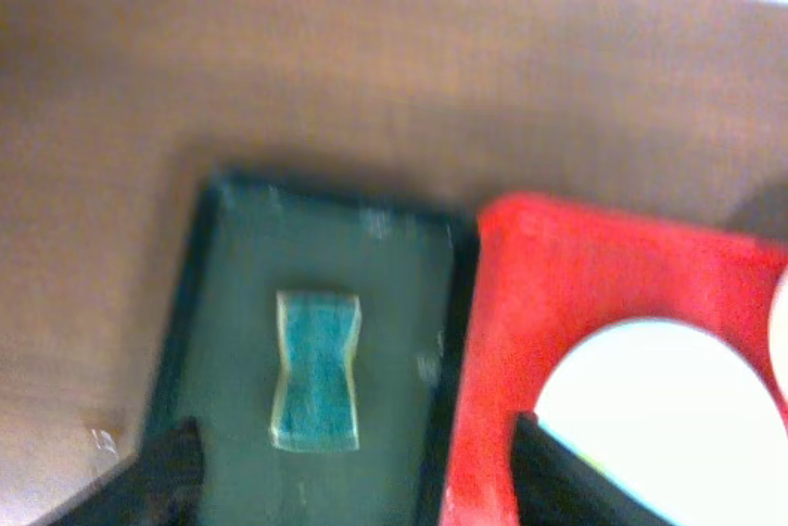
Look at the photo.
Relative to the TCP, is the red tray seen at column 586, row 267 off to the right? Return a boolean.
true
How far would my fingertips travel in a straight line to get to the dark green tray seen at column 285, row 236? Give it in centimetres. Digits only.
26.2
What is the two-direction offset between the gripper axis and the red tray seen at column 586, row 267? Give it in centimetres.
right: 17.2, down: 8.7
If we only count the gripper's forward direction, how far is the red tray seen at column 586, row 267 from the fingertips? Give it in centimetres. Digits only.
25.8
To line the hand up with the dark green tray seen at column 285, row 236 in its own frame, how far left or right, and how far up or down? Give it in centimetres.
left: 5.3, down: 5.9
